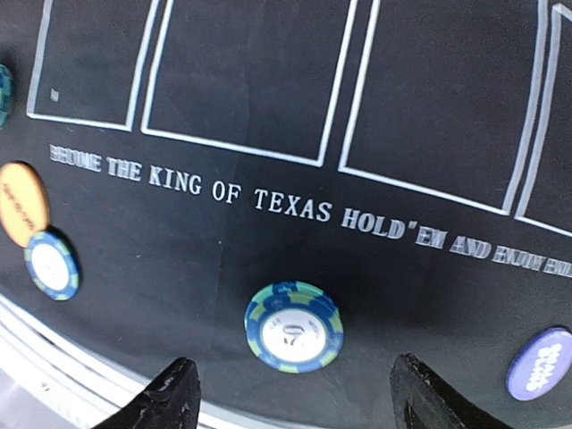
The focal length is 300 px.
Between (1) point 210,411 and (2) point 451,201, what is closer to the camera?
(2) point 451,201

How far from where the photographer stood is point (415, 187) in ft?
0.34

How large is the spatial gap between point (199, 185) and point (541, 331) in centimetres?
17.7

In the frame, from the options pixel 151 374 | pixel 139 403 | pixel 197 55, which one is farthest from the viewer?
pixel 151 374

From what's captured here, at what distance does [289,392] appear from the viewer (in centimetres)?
13.0

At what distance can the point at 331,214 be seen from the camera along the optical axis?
108 mm

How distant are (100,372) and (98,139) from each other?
0.490ft

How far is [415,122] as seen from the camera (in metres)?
0.10

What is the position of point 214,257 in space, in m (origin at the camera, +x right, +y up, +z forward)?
(-0.030, -0.018, 0.117)

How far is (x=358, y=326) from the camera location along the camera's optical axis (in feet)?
0.39

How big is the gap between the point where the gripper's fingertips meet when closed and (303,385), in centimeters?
4.5

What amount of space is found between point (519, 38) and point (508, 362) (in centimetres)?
15.1

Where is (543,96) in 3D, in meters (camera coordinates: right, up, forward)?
(0.101, 0.046, 0.085)

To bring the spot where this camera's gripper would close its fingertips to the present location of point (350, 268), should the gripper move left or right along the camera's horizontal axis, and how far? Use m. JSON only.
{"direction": "right", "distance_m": 0.021}

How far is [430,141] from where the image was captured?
0.319ft

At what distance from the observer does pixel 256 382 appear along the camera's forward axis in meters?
0.13

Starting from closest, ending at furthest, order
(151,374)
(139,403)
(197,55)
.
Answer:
1. (139,403)
2. (197,55)
3. (151,374)

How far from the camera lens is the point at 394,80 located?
0.09 m

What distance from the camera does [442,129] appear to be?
9.5cm

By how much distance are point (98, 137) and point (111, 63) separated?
0.105 ft

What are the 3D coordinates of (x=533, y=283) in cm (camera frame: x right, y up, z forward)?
(11.0, -3.3, 10.5)

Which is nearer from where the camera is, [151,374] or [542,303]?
[542,303]

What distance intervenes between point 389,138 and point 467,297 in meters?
0.07

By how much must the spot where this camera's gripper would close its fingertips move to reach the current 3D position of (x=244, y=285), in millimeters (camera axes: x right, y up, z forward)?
(-20, 25, 26)

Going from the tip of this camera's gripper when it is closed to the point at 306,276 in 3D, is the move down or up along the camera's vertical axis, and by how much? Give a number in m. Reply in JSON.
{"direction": "up", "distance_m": 0.030}
